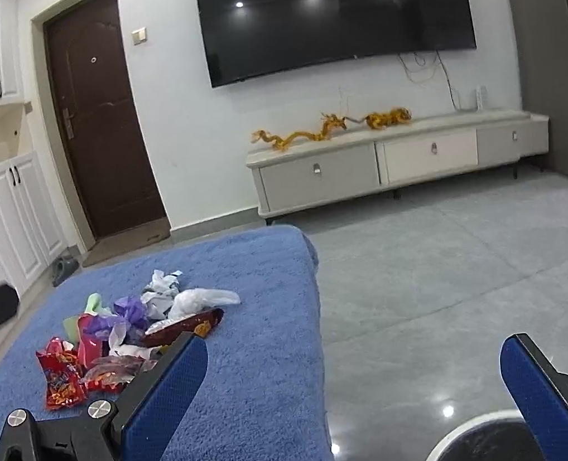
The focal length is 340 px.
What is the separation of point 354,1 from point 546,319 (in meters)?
1.743

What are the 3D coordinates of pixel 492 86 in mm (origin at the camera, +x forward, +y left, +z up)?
(1776, -1292, 953)

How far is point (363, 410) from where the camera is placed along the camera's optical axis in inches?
28.62

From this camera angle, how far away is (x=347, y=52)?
5.412ft

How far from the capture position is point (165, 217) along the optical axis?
263.2 cm

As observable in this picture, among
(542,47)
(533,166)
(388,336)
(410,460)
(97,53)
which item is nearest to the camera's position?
(410,460)

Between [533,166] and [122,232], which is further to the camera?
[122,232]

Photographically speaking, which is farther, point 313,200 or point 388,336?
point 313,200

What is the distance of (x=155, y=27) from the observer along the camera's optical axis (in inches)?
63.09

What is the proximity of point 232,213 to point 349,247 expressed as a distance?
0.826 m

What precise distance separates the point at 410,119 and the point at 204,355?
188.5 centimetres

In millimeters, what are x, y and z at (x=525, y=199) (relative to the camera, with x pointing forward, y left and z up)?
(1471, -1244, 173)

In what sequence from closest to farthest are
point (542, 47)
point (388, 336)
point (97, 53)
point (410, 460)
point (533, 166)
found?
point (410, 460) < point (388, 336) < point (542, 47) < point (533, 166) < point (97, 53)

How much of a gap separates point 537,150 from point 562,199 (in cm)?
44.7

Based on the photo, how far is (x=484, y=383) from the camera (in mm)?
670

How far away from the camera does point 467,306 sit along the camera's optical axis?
93.7cm

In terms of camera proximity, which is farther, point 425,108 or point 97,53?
point 97,53

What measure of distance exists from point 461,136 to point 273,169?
102.1cm

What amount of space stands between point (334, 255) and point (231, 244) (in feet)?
2.921

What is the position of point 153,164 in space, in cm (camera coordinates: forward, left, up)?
(191.5, 78.3, 38.2)

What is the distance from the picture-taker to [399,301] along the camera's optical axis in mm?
1061

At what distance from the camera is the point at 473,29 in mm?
1570

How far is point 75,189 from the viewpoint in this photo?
248.1cm
